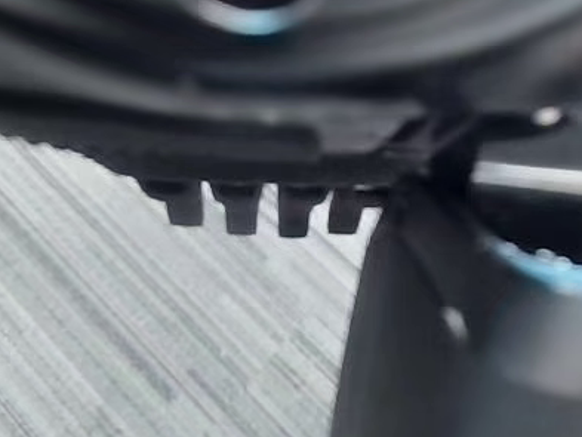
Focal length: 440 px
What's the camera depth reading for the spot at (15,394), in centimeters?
Roughly 43.3 centimetres.
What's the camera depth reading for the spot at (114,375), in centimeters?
Roughly 46.1 centimetres.
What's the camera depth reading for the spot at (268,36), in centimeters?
Roughly 4.7 centimetres.
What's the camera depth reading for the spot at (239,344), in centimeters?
Roughly 51.3 centimetres.
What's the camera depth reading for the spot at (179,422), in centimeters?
Roughly 45.8 centimetres.
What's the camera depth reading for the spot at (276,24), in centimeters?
Roughly 4.7 centimetres.
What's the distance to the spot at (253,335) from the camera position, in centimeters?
Roughly 52.3 centimetres.
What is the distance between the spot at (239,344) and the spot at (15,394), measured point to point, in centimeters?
Roughly 23.0 centimetres.
